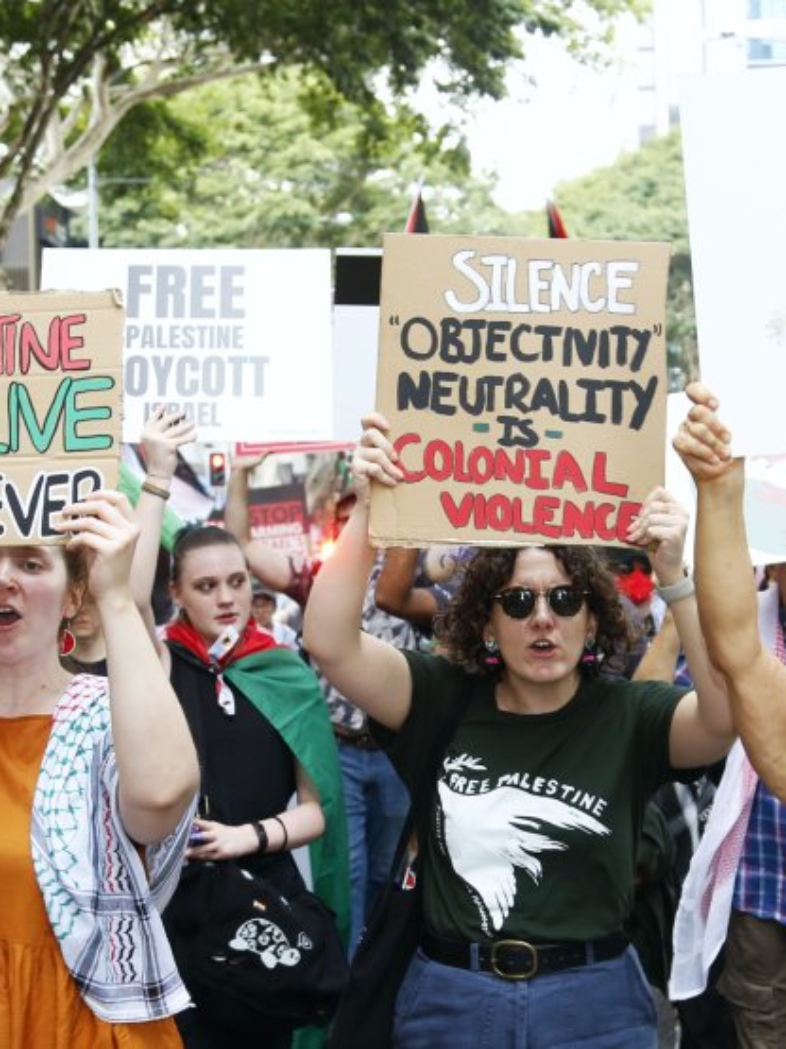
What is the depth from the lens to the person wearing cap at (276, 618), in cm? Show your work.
Edges: (257, 586), (299, 650)
True size parallel to the image plane ≈ 39.1 cm
Size in the image = √((299 - 257)² + (650 - 586)²) = 77 px
Focal length ≈ 1830 px
Distance = focal length × true size / size in the image = 1830 × 39.1 / 77 = 929.3 cm
